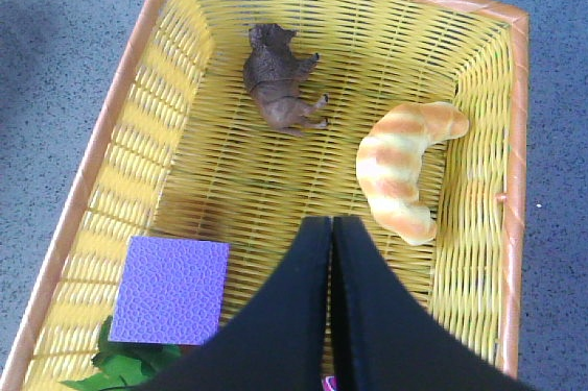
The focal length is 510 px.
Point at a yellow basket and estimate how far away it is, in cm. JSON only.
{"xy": [184, 161], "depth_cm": 40.1}
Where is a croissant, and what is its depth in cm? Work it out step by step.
Position in the image: (389, 164)
Edges: (385, 227), (424, 104)
Apparent size = sqrt((424 - 385)**2 + (227 - 104)**2) = 129 px
Physical size ~ 9.8 cm
Distance = focal length * physical size / apparent size = 510 * 9.8 / 129 = 38.7 cm
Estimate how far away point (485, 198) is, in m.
0.364
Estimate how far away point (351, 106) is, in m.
0.426
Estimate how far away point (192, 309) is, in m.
0.311
